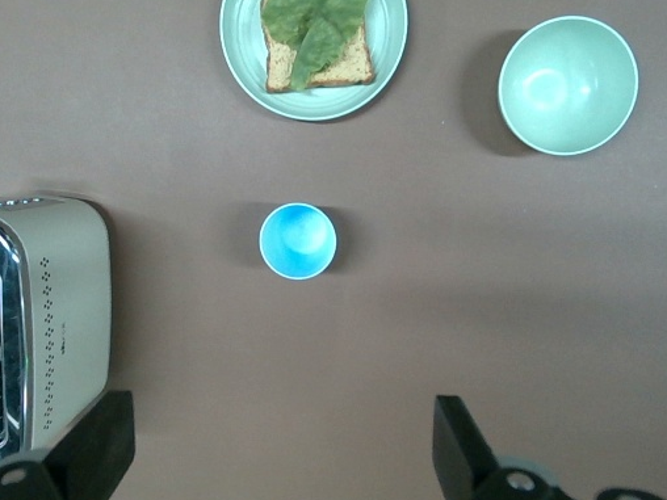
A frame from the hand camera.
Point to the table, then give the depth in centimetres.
(549,303), 59 centimetres
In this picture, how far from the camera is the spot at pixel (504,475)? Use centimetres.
11 centimetres
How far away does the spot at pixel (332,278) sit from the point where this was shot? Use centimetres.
60 centimetres
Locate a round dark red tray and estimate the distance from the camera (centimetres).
not in frame
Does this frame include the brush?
no
